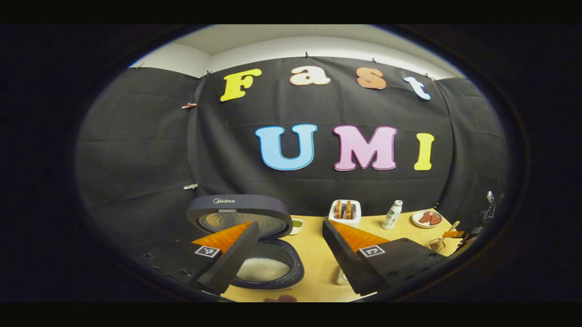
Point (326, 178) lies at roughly 76.3cm from the camera.
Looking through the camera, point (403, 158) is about 64.1cm away.
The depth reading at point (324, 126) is 70.8cm.
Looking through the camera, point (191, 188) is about 86.0cm away.
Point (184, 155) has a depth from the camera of 80.6cm.
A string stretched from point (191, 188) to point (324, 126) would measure 100.8cm.
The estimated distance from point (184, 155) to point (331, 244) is 105.6cm.
